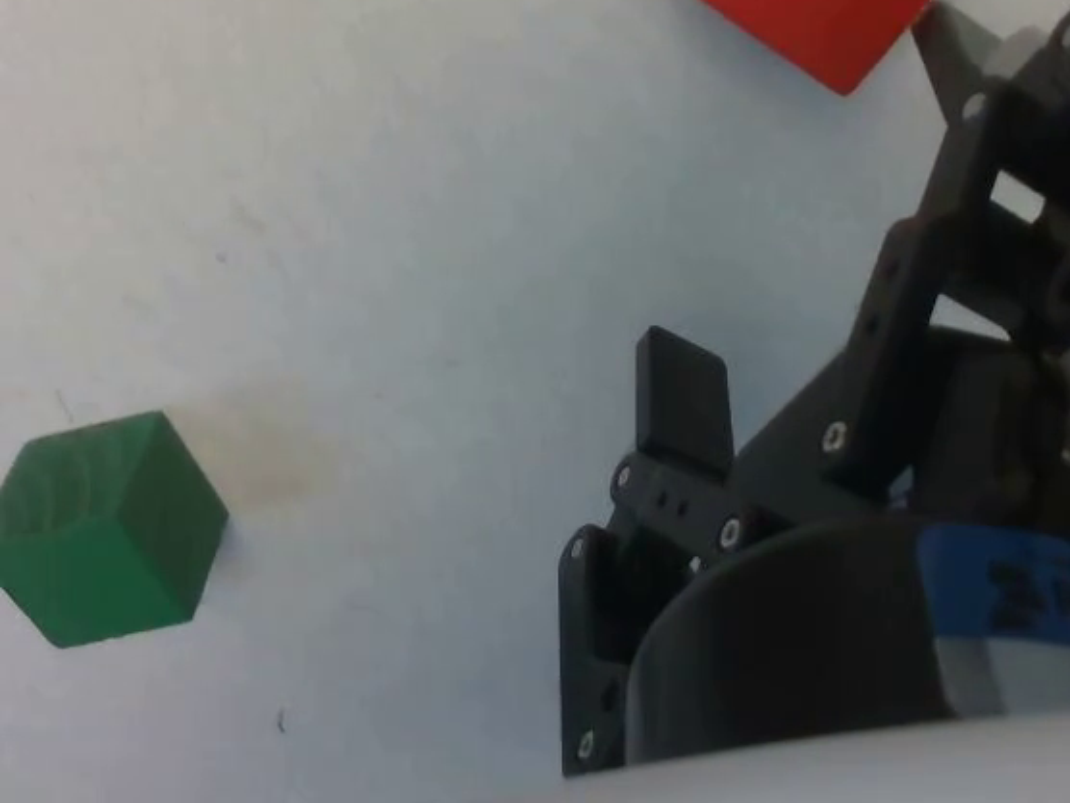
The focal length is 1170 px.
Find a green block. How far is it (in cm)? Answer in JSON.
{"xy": [112, 518], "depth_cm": 34.7}
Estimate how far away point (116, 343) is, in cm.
36.8
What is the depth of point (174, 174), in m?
0.334
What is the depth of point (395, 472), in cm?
40.6
